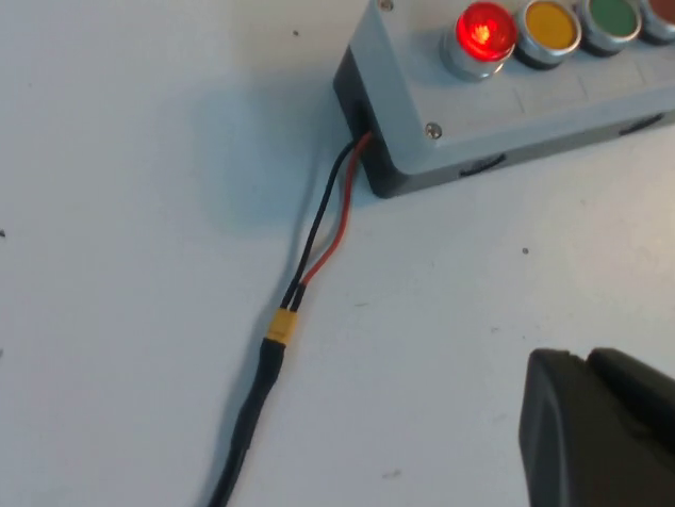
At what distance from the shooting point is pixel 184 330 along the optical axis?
0.284 m

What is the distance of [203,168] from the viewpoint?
307mm

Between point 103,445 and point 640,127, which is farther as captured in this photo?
point 640,127

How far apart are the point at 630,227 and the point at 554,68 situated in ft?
0.390

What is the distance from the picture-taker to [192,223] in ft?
0.978

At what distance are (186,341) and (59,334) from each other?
5.2cm

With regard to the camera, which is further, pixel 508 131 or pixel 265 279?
pixel 265 279

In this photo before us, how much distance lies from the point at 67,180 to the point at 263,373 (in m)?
0.123

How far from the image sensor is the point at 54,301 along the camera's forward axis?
0.275 m

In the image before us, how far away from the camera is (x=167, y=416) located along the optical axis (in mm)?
273

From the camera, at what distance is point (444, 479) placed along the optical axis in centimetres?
29.3

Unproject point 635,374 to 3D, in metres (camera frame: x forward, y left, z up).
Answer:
(0.096, -0.044, -0.018)

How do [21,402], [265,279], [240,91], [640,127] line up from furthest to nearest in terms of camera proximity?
[640,127] > [240,91] > [265,279] > [21,402]

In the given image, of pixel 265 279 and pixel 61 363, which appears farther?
pixel 265 279

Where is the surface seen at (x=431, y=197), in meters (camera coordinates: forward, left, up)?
(0.332, -0.048, 0.029)

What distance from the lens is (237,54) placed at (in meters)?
0.330

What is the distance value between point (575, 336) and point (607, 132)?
0.105 m

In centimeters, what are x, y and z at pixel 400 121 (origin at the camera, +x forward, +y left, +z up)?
(27.5, -2.7, 5.6)

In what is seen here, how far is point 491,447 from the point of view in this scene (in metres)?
0.302

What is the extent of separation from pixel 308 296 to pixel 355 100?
9.8 centimetres

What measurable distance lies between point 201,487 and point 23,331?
9.8 cm

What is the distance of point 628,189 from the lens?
0.362 metres

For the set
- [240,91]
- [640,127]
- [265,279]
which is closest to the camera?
[265,279]
